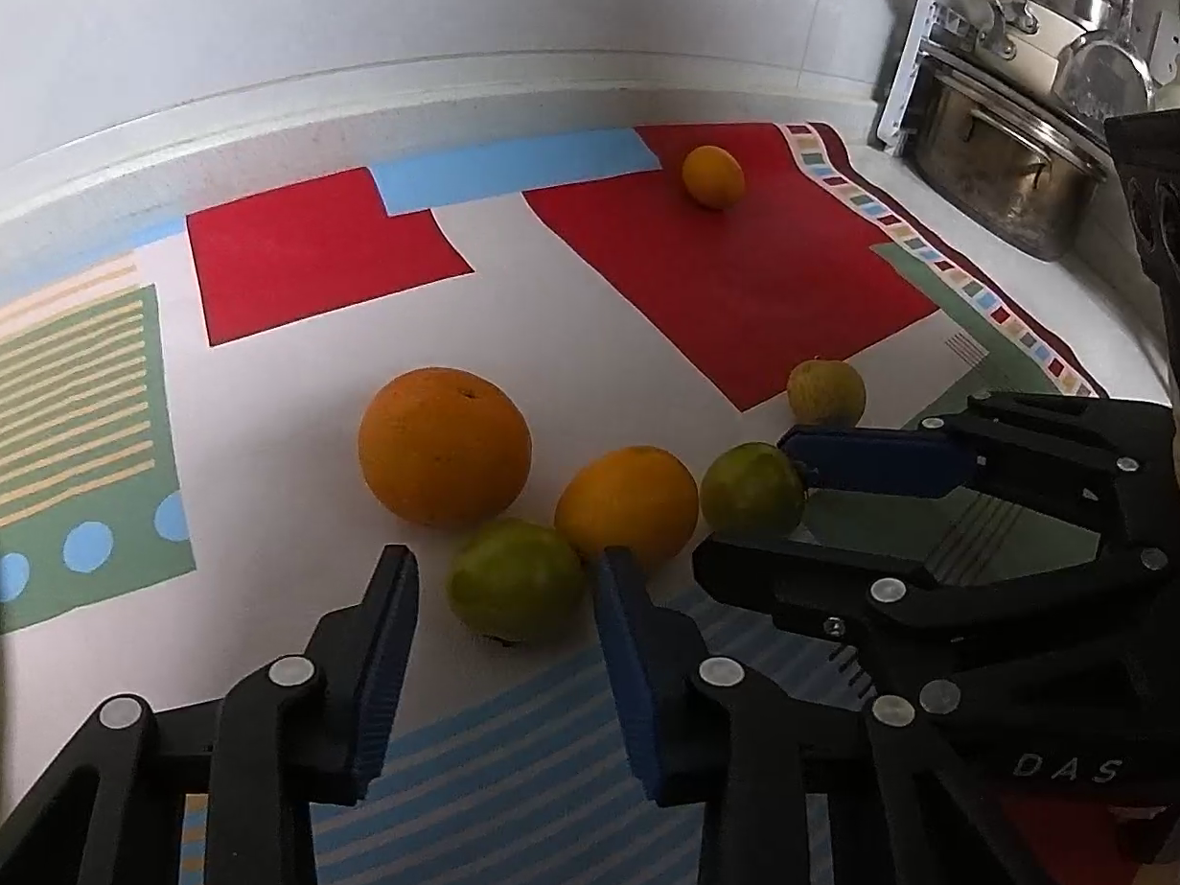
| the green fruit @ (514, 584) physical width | 0.03m |
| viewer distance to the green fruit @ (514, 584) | 0.12m |
